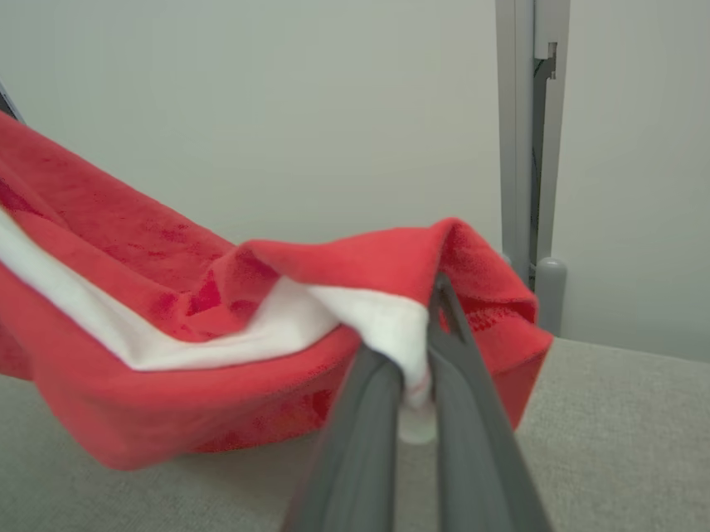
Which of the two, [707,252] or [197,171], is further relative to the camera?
[197,171]

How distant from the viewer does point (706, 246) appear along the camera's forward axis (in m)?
0.409

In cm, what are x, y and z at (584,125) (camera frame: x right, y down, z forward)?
(24.6, -15.3, 40.4)

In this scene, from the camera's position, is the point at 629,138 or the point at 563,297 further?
the point at 563,297

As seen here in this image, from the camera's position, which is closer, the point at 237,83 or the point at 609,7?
the point at 609,7

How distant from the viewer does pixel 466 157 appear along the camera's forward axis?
1.588 ft

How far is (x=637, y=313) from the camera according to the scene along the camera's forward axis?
19.61 inches

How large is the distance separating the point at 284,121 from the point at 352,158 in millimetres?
107

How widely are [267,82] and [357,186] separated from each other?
0.577 ft

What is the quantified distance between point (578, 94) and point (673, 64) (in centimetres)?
8.8

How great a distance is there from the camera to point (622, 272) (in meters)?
0.476

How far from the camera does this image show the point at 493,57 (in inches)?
16.07

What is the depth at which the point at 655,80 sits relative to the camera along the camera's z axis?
0.349 metres

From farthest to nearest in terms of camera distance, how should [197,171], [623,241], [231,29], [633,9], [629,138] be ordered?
[197,171] → [231,29] → [623,241] → [629,138] → [633,9]

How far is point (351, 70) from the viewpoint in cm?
48.8

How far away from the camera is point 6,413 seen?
333 millimetres

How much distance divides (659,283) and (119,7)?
81.0cm

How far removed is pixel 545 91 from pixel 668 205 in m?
0.191

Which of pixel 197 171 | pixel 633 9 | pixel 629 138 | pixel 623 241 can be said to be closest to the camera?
pixel 633 9

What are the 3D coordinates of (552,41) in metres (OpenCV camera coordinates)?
(0.195, -0.225, 0.374)

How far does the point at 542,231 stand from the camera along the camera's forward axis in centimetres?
49.7

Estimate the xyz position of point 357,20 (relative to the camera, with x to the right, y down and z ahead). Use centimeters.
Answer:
(0.2, -27.5, 45.1)
